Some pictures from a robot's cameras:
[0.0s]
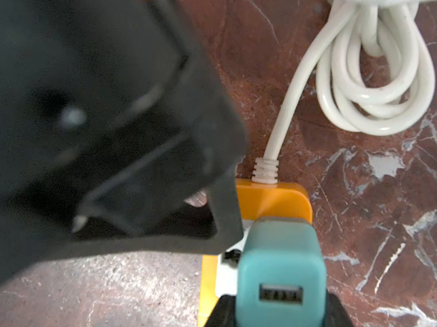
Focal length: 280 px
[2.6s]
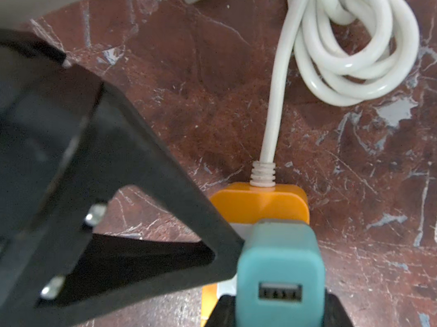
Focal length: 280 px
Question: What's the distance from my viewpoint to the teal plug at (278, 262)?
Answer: 8.1 cm

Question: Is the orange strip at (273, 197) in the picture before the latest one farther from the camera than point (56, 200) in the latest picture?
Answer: yes

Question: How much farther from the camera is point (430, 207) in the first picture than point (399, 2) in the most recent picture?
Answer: 4.0 cm

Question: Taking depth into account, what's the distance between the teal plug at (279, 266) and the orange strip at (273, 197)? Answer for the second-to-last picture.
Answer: 4.6 cm

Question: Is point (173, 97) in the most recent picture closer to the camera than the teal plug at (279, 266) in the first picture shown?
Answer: no

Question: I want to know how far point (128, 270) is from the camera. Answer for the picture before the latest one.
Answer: 17.1 cm

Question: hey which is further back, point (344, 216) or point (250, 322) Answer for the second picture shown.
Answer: point (344, 216)

